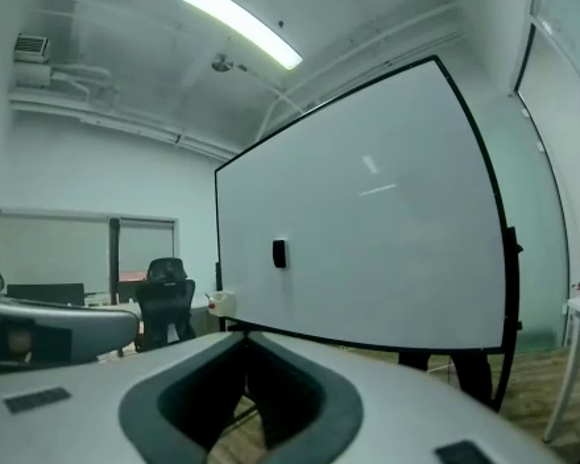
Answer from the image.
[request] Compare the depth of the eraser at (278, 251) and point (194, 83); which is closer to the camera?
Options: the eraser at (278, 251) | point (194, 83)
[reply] the eraser at (278, 251)
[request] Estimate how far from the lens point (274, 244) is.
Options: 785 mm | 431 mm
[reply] 785 mm
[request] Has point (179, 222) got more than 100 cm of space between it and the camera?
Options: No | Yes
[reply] Yes
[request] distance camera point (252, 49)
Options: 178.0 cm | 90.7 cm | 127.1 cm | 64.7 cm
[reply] 178.0 cm
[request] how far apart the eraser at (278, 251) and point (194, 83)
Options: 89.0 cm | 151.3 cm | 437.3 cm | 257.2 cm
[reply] 257.2 cm
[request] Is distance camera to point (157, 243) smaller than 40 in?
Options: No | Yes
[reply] No
